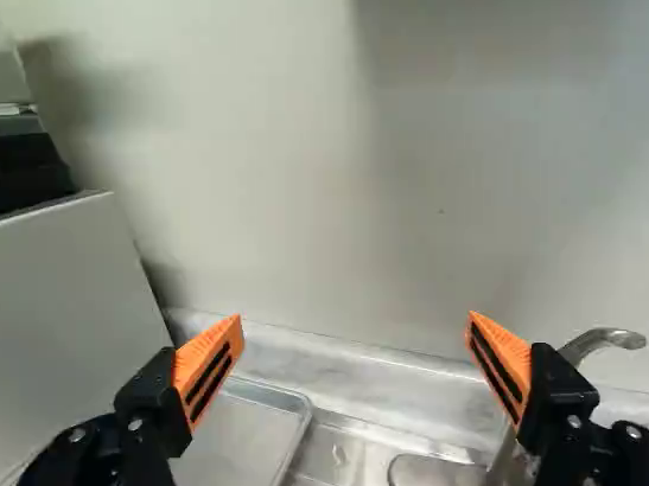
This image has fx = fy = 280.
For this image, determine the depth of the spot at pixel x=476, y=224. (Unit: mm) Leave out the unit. 288
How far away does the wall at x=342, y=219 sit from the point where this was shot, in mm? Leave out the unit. 345
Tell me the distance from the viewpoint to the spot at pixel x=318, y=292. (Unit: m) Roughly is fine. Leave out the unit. 0.40
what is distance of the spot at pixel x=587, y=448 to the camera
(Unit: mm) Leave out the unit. 81
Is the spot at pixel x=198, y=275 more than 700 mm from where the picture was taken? No
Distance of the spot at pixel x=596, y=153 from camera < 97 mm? No
